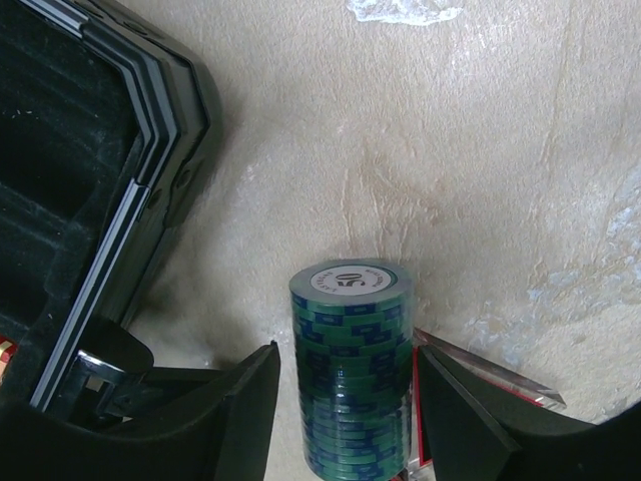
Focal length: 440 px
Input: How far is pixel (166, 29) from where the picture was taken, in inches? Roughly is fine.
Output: 6 in
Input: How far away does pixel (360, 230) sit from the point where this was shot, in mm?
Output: 156 mm
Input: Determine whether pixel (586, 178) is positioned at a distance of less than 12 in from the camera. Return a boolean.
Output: true
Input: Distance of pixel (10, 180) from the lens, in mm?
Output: 138 mm
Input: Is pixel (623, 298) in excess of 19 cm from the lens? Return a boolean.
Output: false
